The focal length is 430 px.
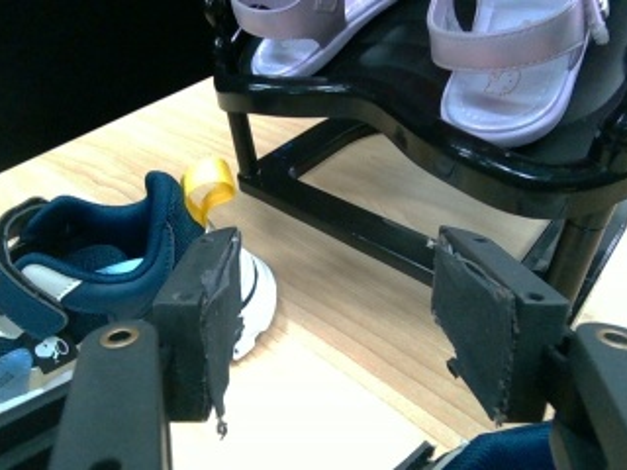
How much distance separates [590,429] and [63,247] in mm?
247

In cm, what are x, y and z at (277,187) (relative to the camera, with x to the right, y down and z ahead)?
(-3.0, -4.0, 35.1)

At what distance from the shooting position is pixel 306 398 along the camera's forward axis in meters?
0.22

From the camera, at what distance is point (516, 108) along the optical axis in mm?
187

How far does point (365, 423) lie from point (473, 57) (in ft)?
0.56

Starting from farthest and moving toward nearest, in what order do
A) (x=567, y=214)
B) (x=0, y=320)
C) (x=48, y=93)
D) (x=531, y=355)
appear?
(x=48, y=93)
(x=0, y=320)
(x=567, y=214)
(x=531, y=355)

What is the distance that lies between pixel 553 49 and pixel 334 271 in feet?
0.58

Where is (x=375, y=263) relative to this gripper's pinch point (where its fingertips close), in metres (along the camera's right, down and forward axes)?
(0.036, 0.013, 0.178)

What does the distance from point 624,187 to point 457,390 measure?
4.71 inches

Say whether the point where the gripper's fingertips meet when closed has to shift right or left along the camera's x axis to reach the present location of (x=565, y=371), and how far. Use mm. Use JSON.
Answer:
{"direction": "right", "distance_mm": 34}

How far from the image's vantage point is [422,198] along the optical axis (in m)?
0.34

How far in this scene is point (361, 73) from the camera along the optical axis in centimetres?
25.8

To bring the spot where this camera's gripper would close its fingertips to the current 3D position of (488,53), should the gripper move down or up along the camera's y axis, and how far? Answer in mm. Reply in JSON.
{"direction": "up", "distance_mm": 74}

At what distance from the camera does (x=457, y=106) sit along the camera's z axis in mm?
201

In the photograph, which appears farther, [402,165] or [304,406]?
[402,165]

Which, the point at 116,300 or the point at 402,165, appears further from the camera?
the point at 402,165

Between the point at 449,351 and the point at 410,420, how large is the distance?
1.80 inches

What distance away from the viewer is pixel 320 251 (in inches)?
12.02

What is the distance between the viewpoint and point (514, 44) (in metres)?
0.15

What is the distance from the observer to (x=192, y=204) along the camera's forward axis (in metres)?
0.20

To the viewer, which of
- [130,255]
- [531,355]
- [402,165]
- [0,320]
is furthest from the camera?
[402,165]

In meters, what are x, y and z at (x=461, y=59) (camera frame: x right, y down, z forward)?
(0.059, -0.070, 0.170)

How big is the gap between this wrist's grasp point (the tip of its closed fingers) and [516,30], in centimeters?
11.1

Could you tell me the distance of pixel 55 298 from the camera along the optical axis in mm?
185

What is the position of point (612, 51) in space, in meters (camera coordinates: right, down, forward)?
(0.137, -0.084, 0.198)

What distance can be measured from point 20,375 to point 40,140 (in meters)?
0.98

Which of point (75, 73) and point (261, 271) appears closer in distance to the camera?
point (261, 271)
